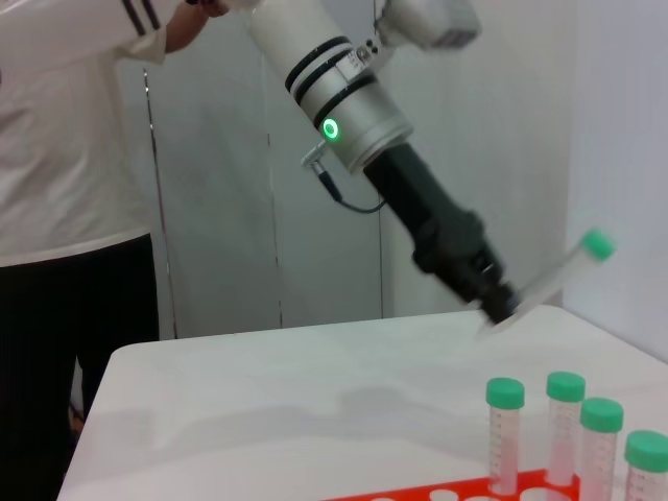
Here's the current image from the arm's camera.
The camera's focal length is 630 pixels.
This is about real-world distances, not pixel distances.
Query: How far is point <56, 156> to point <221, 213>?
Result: About 87.0 cm apart.
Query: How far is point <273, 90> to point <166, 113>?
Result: About 31.3 cm apart.
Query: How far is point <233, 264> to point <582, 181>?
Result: About 120.0 cm apart.
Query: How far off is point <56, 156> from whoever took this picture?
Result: About 97.2 cm.
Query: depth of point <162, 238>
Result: Point <162, 238> sits about 185.9 cm away.
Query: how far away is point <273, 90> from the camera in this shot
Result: Roughly 177.2 cm.
